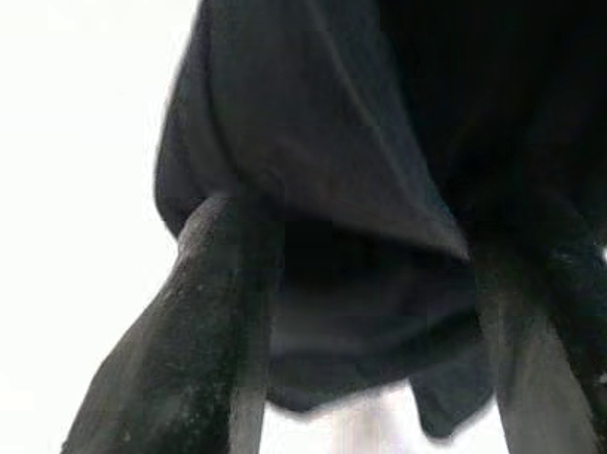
The z-distance from the camera to pixel [552, 365] is 2.6 inches.
The estimated depth of pixel [17, 316] from the camera is 27.1 inches.
The 3D distance between pixel [28, 275] and pixel [552, 365] comes to 28.7 inches.
